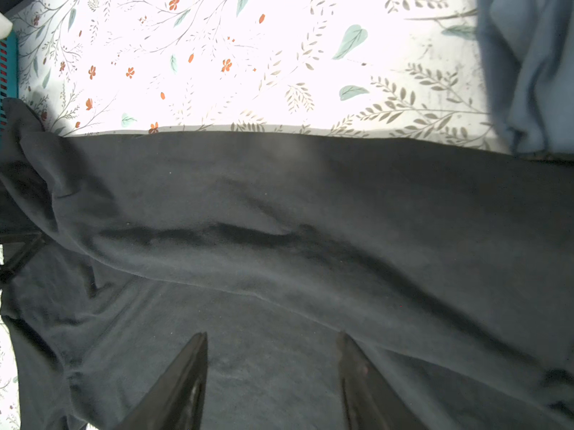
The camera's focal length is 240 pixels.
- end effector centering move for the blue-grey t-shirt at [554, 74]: 0.137 m to the right, then 0.089 m up
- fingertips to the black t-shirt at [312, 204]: 0.119 m
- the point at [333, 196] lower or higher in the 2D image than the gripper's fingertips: higher
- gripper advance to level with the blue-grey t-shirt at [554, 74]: 0.067 m
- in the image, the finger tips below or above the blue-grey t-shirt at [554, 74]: below
